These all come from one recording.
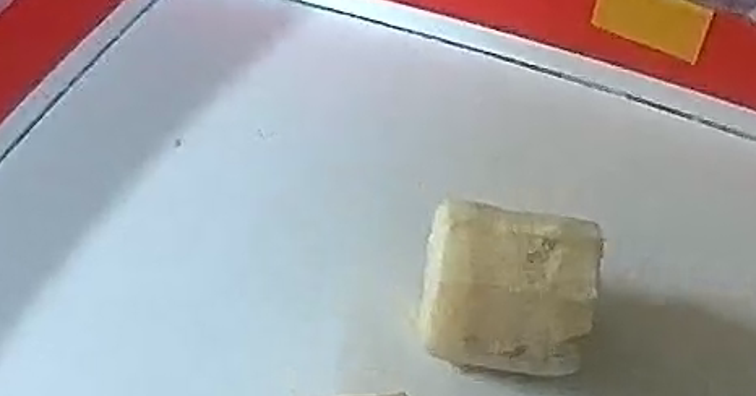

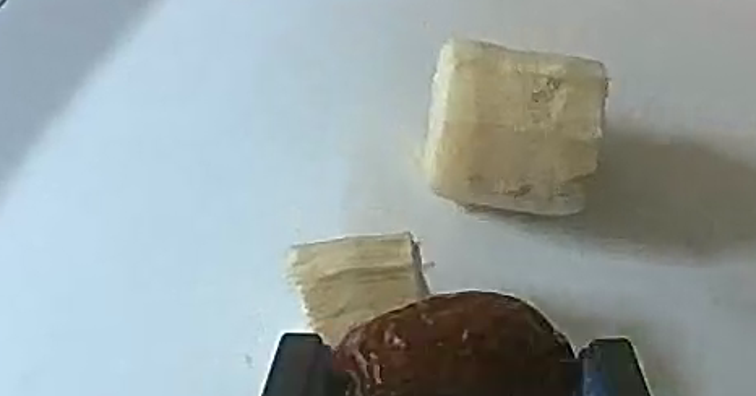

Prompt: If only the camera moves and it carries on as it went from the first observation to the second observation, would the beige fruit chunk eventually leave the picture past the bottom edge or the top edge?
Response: The top edge.

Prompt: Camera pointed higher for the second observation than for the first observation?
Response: No.

